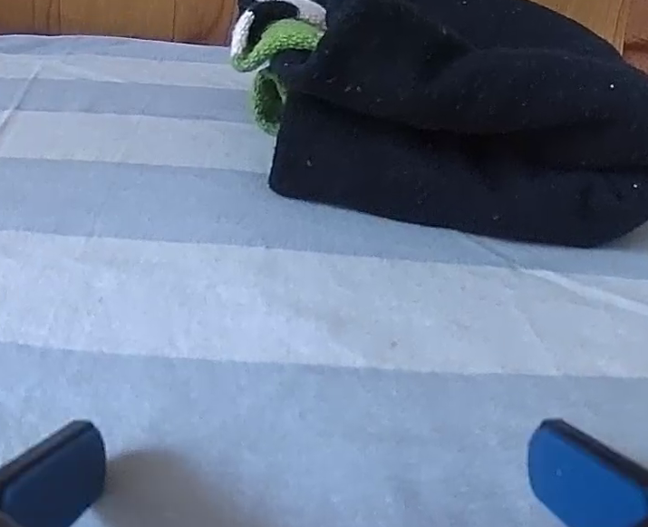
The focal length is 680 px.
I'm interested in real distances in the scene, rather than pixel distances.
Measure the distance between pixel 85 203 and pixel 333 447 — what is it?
13.8cm

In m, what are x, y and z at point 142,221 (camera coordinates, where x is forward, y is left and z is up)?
(0.235, 0.065, 0.015)

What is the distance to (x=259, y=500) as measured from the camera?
0.15m

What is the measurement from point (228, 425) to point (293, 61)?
0.13m

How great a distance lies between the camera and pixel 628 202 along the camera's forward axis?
25.5 cm

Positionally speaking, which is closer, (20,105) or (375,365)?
(375,365)

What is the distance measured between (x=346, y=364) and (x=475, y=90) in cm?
10.5

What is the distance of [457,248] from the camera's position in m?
0.25

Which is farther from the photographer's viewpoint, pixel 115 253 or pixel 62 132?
pixel 62 132

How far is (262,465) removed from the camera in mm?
154

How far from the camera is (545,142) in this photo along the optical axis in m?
0.24

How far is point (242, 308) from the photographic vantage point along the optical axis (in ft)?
0.67

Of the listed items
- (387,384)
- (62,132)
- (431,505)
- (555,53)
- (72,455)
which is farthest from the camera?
(62,132)

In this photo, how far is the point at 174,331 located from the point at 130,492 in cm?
5.7

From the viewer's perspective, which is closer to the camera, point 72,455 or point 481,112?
point 72,455

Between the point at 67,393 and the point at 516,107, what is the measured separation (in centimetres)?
17.4

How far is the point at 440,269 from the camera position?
23.5 cm

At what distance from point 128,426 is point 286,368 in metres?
0.05

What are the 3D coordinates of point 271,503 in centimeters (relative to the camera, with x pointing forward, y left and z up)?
(14.5, 1.2, -5.4)

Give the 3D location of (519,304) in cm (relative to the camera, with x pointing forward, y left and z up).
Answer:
(22.4, -6.7, -1.4)

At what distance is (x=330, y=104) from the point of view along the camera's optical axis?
242mm

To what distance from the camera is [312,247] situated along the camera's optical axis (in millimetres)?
236

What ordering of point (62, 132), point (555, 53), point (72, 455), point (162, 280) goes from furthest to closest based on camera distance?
point (62, 132), point (555, 53), point (162, 280), point (72, 455)
